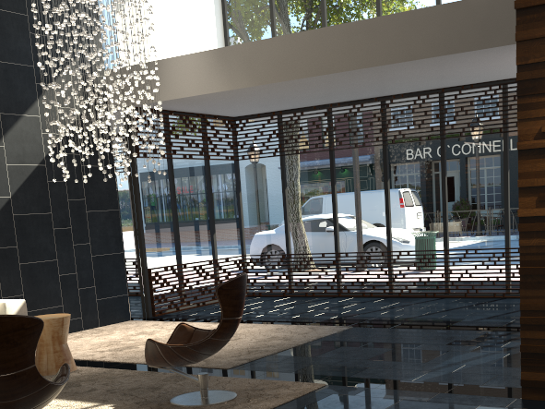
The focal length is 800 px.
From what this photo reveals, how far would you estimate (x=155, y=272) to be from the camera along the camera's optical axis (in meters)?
11.1

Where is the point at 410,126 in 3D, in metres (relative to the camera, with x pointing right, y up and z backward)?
(1.91, 1.04, -11.24)

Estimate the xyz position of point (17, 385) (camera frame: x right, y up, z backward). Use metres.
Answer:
(-1.32, -0.94, -4.11)

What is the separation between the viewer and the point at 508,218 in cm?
1045

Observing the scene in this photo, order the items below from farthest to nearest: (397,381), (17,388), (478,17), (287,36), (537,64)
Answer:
(287,36)
(478,17)
(397,381)
(537,64)
(17,388)

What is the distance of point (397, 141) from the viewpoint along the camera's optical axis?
11.4 meters

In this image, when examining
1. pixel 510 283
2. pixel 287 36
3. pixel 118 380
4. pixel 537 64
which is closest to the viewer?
pixel 537 64

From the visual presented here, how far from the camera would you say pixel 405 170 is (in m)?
11.3

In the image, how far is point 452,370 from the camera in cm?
618

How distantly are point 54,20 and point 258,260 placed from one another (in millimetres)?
4801

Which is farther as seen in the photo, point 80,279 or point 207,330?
point 80,279

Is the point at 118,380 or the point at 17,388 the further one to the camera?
the point at 118,380

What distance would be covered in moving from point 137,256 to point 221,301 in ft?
18.5

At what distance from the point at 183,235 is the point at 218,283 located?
3.27 ft

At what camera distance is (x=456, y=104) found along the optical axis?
10870mm

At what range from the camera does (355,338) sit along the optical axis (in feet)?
26.5

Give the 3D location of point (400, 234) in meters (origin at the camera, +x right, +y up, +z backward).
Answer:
(1.83, -0.43, -11.36)

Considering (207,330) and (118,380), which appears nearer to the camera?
(207,330)

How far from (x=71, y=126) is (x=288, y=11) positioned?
437cm

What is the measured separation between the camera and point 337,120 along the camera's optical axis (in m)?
11.9

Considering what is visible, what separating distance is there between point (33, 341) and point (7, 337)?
0.51ft

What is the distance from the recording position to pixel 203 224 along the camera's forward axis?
1218 cm

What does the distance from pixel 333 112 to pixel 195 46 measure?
2.26 m
